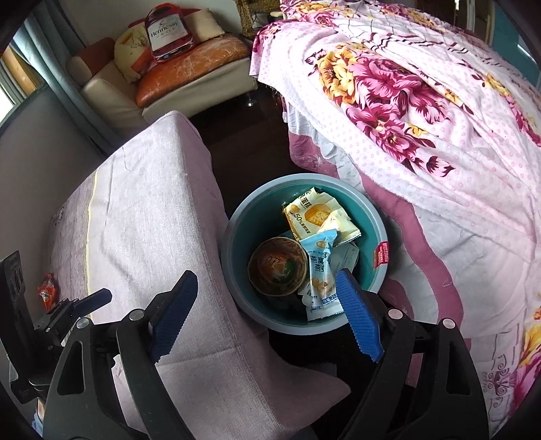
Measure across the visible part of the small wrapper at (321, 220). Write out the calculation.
Physical size ≈ 8.9 cm
Opposite edges: (297, 239), (341, 207)
Size in the image = √((341 − 297)² + (239 − 207)²) = 54 px
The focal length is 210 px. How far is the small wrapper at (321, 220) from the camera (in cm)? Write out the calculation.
Distance = focal length × physical size / size in the image = 210 × 8.9 / 54 = 34.6 cm
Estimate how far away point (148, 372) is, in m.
0.043
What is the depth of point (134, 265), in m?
0.252
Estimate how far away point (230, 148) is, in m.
1.063
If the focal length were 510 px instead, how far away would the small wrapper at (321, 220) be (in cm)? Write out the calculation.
Distance = focal length × physical size / size in the image = 510 × 8.9 / 54 = 84.1 cm
